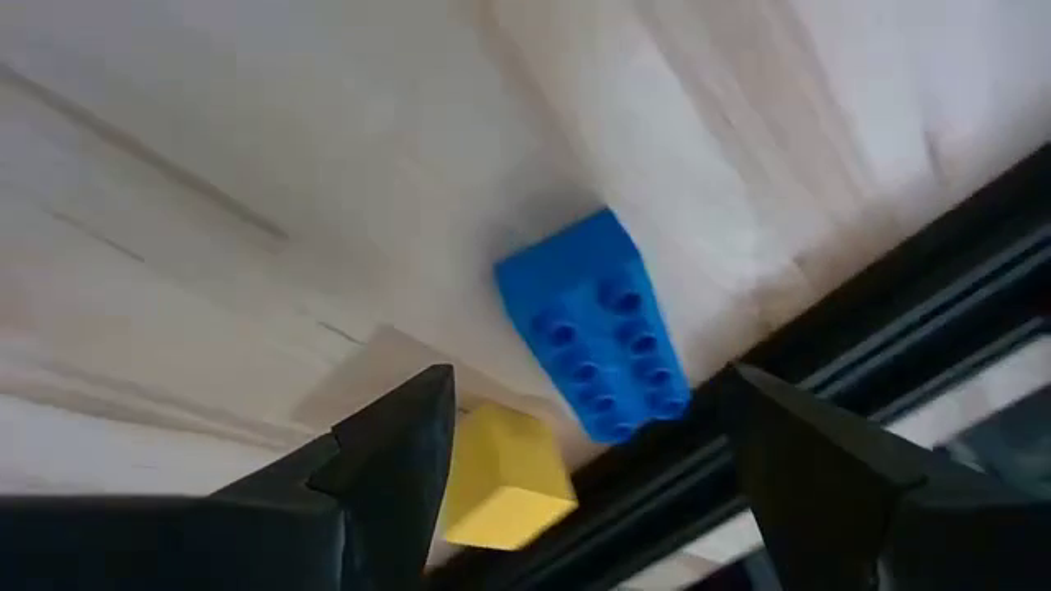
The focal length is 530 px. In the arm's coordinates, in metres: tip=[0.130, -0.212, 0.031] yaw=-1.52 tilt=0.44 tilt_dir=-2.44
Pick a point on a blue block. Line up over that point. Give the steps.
Blue block: at (600, 335)
Where the gripper would land: (559, 337)
Gap right in the picture ≈ 0.010 m
Gap up in the picture ≈ -0.003 m
Picture right, in the arm's axes = (cos(yaw), sin(yaw)) = (cos(-1.52), sin(-1.52)) = (0.051, -0.999)
Picture up, in the arm's axes = (-sin(yaw), cos(yaw)) = (0.999, 0.051)
Move = gap right * picture right + gap up * picture up = 0.010 * (0.051, -0.999) + (-0.003) * (0.999, 0.051) = (-0.002, -0.010) m
Target = tip + move = (0.130, -0.212) + (-0.002, -0.010) = (0.128, -0.222) m
Distance to move = sqrt((-0.002)^2 + (-0.010)^2) = 0.010 m
Already lined up (within 0.02 m)? 0.010 < 0.02, so yes
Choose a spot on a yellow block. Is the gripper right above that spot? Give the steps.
Yellow block: at (504, 481)
Where the gripper would land: (559, 337)
Gap right in the picture ≈ -0.015 m
Gap up in the picture ≈ -0.048 m
Picture right, in the arm's axes = (cos(yaw), sin(yaw)) = (cos(-1.52), sin(-1.52)) = (0.051, -0.999)
Picture up, in the arm's axes = (-sin(yaw), cos(yaw)) = (0.999, 0.051)
Move = gap right * picture right + gap up * picture up = -0.015 * (0.051, -0.999) + (-0.048) * (0.999, 0.051) = (-0.049, 0.013) m
Target = tip + move = (0.130, -0.212) + (-0.049, 0.013) = (0.081, -0.199) m
Distance to move = sqrt((-0.049)^2 + 0.013^2) = 0.051 m
Lined up (within 0.02 m)? 0.051 >= 0.02, so no
